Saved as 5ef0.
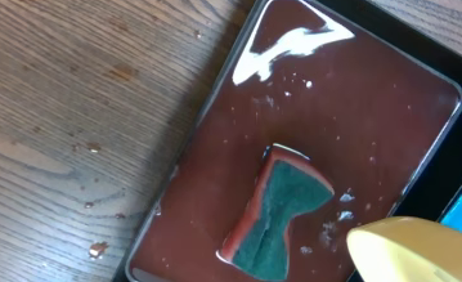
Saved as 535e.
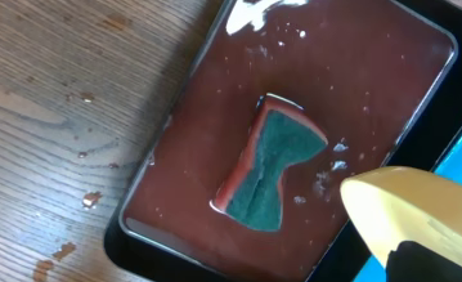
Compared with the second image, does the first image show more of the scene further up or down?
Up
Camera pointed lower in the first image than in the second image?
No
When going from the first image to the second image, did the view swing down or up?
Down
